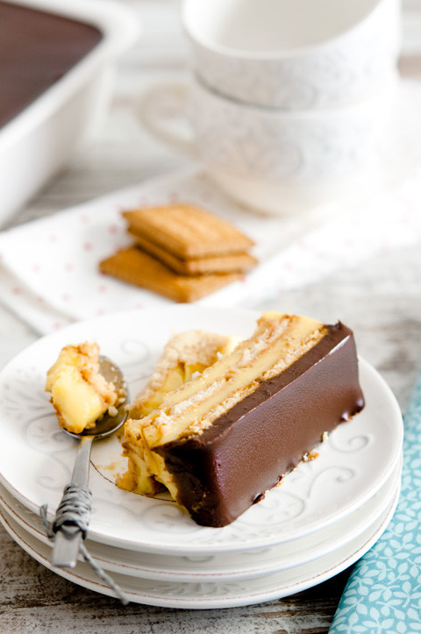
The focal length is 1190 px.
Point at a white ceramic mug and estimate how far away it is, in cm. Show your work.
Location: (273, 145)
Edges: (146, 127), (376, 159)
Size in pixels = sqrt((376 - 146)^2 + (159 - 127)^2) = 232 px
True size ≈ 10.8 cm
Distance from the camera = focal length * true size / size in pixels = 1190 * 10.8 / 232 = 55.4 cm
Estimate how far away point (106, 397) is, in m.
0.412
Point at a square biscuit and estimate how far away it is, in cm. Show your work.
Location: (162, 276)
Edges: (101, 262), (239, 278)
Size in pixels = sqrt((239 - 101)^2 + (278 - 262)^2) = 139 px
True size ≈ 6.2 cm
Distance from the camera = focal length * true size / size in pixels = 1190 * 6.2 / 139 = 53.1 cm
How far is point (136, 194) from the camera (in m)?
0.596
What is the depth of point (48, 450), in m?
0.398
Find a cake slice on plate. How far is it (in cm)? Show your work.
Location: (247, 416)
Edges: (137, 491), (353, 337)
Size in pixels = sqrt((353 - 137)^2 + (491 - 337)^2) = 265 px
True size ≈ 8.7 cm
Distance from the camera = focal length * true size / size in pixels = 1190 * 8.7 / 265 = 39.1 cm
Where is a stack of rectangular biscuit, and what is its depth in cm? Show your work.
Location: (181, 252)
Edges: (103, 260), (256, 260)
Size in pixels = 256 - 103 = 153 px
True size ≈ 6.8 cm
Distance from the camera = focal length * true size / size in pixels = 1190 * 6.8 / 153 = 52.9 cm
